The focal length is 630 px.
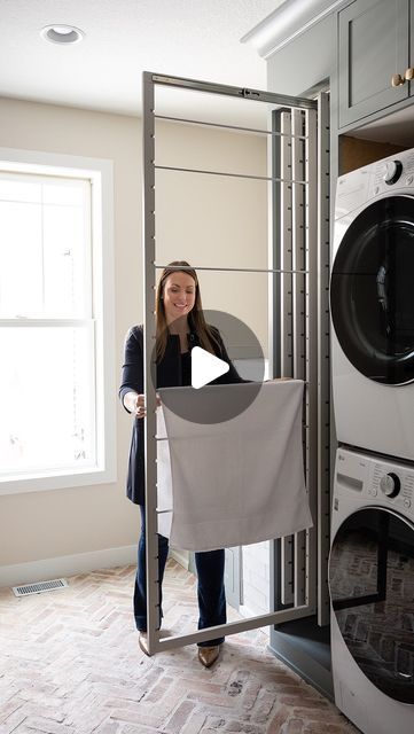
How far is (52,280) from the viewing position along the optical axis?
3482mm

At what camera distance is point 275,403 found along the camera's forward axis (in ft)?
7.23

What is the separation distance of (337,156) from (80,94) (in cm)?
159

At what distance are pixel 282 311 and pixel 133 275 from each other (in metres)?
1.32

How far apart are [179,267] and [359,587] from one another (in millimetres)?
1156

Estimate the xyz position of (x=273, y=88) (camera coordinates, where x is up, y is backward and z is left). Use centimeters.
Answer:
(111, -251, -27)

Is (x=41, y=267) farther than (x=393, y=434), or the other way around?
(x=41, y=267)

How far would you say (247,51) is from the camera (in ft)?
8.65

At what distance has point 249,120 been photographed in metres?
3.49

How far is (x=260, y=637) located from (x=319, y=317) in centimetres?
144

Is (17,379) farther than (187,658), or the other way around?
(17,379)

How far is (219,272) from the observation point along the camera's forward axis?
3.75 metres

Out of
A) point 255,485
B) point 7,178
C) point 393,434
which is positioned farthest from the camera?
point 7,178

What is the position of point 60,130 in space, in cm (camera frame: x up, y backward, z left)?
(125, -331, 77)

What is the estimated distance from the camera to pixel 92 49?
8.61ft

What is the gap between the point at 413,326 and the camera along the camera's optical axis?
175cm

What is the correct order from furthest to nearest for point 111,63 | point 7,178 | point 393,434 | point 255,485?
point 7,178, point 111,63, point 255,485, point 393,434

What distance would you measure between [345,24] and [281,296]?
962 mm

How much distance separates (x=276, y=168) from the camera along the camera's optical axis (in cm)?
251

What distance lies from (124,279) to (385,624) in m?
2.31

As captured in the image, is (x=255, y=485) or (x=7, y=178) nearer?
(x=255, y=485)

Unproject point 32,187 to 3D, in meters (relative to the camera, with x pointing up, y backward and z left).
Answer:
(0.97, -3.40, 0.95)

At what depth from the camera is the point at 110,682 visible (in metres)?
2.39
